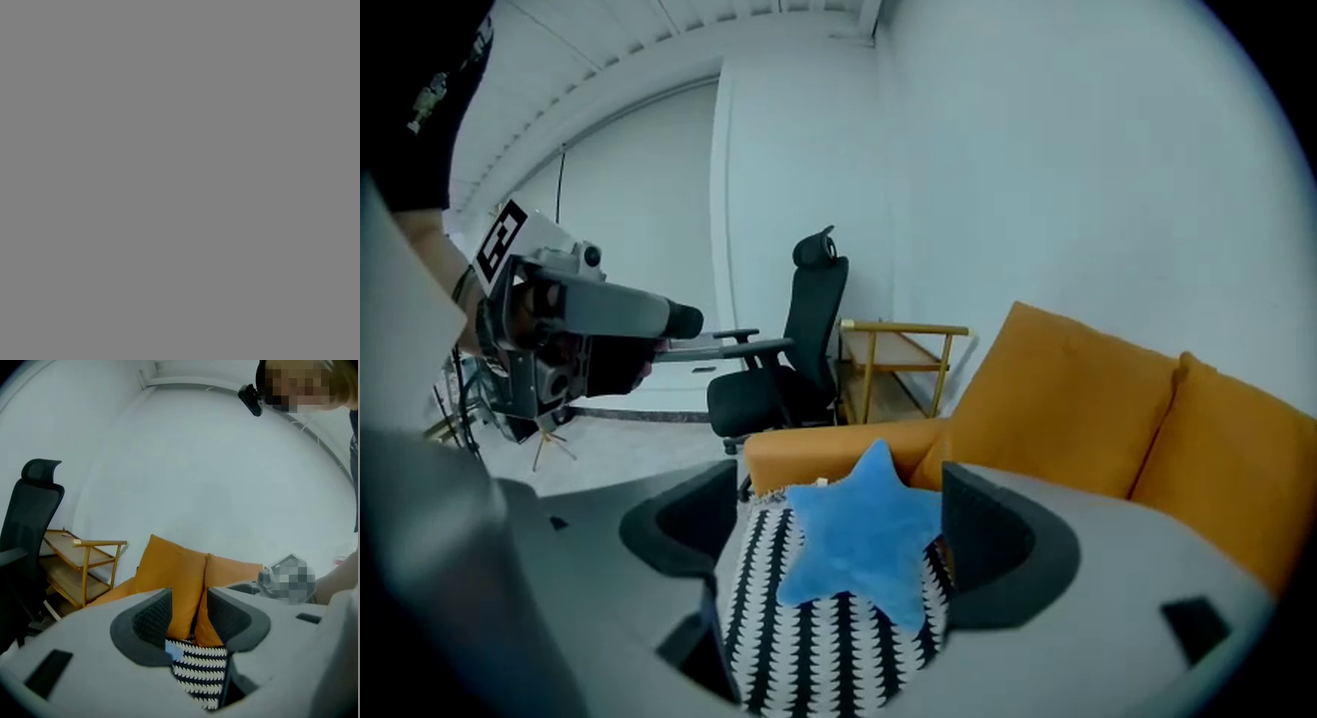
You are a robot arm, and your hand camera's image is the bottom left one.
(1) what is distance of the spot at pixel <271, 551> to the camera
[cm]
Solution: Approximately 56.8 cm.
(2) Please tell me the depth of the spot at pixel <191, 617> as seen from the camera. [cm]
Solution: Approximately 45.8 cm.
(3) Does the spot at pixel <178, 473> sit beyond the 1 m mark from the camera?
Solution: No.
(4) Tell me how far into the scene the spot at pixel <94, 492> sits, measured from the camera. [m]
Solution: Approximately 0.723 m.
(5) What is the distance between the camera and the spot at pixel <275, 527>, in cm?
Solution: Approximately 56.0 cm.
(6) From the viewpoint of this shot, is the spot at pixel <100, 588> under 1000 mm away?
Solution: Yes.
